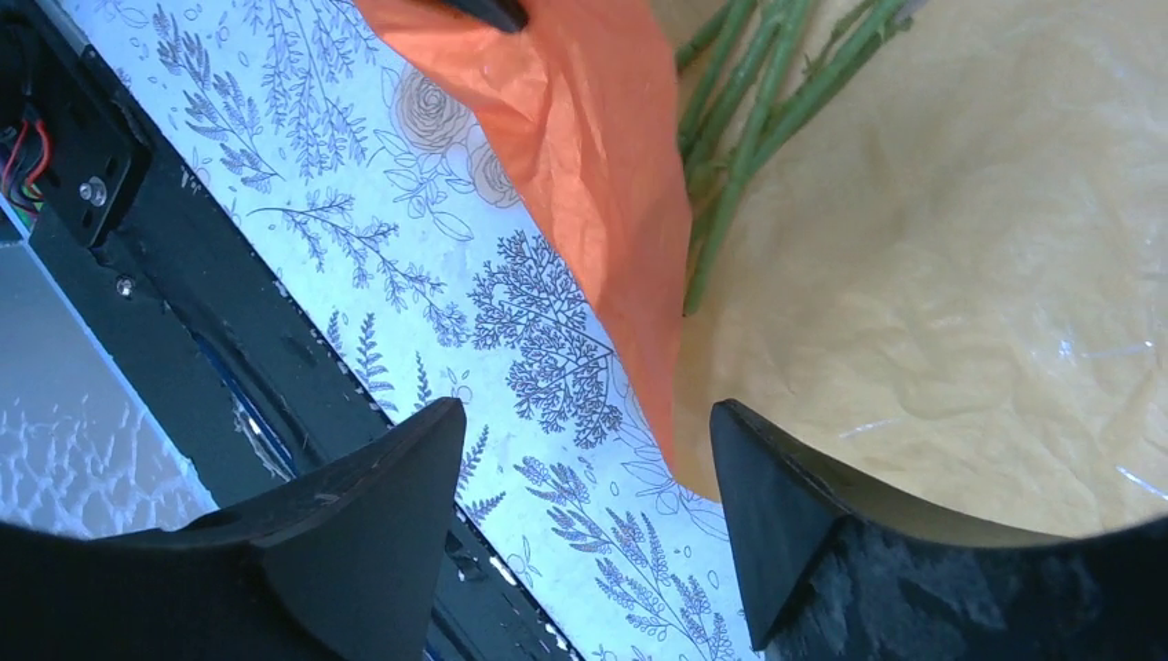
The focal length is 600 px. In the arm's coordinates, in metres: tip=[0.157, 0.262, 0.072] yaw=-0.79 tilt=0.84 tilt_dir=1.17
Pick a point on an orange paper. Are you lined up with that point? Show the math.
Orange paper: at (565, 86)
Spot straight below the gripper: (650, 375)
Gap right in the picture: about -0.024 m
Gap up in the picture: about 0.092 m
Picture right, in the arm's axes = (cos(yaw), sin(yaw)) = (cos(-0.79), sin(-0.79)) = (0.704, -0.710)
Picture up, in the arm's axes = (-sin(yaw), cos(yaw)) = (0.710, 0.704)
Move = gap right * picture right + gap up * picture up = -0.024 * (0.704, -0.710) + 0.092 * (0.710, 0.704) = (0.048, 0.082) m
New position = tip + move = (0.157, 0.262) + (0.048, 0.082) = (0.205, 0.344) m
Length of the move = sqrt(0.048^2 + 0.082^2) = 0.095 m
Lined up (within 0.02 m)? 0.095 >= 0.02, so no
